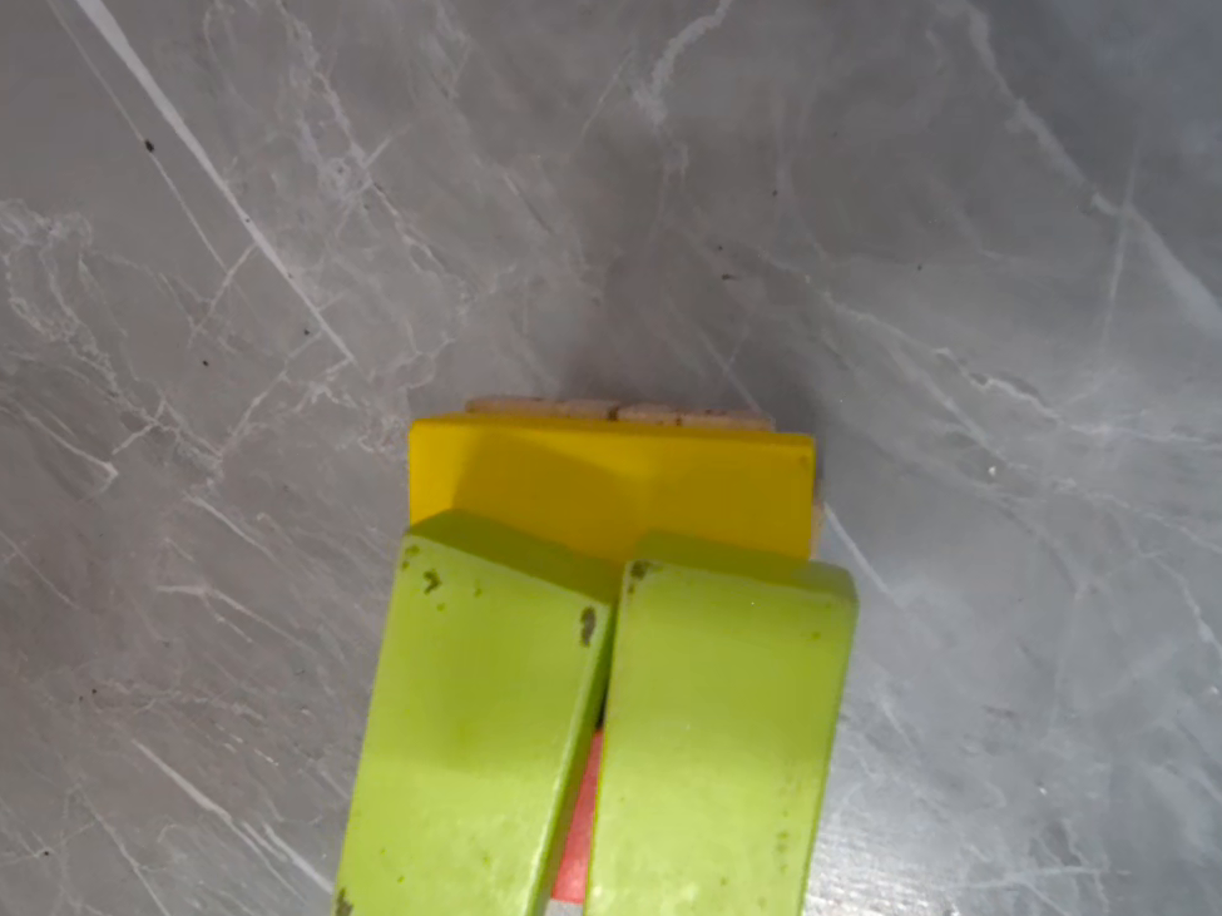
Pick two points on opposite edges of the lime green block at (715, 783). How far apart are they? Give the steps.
Real span ≈ 2.9 cm
Edge pixels: (602, 763), (820, 803)
Span in pixels = √((820 - 602)² + (803 - 763)²) = 222 px
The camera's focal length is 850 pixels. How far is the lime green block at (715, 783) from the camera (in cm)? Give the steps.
Depth = focal length · real span / span in pixels = 850 · 2.9 / 222 = 11.1 cm
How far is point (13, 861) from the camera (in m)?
0.235
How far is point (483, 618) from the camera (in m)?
0.113
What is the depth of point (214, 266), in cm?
19.1
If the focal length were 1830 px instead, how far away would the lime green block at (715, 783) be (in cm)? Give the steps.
Depth = focal length · real span / span in pixels = 1830 · 2.9 / 222 = 23.9 cm
